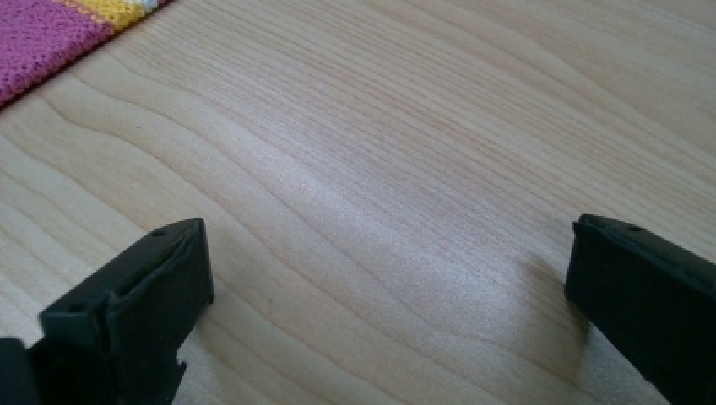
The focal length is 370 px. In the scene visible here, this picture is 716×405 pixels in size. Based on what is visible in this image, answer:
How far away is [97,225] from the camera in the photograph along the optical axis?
106 mm

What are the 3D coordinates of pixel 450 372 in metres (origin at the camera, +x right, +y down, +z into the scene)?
(0.024, 0.043, 0.093)

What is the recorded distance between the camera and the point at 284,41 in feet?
0.462

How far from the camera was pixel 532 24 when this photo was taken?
14.5 centimetres

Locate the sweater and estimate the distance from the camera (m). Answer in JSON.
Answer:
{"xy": [43, 39], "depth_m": 0.128}

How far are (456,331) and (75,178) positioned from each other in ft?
0.398

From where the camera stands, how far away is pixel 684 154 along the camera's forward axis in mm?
120

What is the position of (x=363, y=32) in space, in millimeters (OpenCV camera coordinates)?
(3, -66, 143)

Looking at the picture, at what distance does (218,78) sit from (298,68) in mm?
29

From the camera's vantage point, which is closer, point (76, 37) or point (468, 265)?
point (468, 265)

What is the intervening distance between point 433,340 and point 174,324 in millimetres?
62

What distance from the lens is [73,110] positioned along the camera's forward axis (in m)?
0.123

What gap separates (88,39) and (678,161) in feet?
0.681

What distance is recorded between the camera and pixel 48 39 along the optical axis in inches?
5.05

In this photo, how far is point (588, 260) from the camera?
0.259ft

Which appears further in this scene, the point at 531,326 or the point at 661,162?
the point at 661,162

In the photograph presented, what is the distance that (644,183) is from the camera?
0.377 ft

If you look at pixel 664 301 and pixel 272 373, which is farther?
pixel 272 373
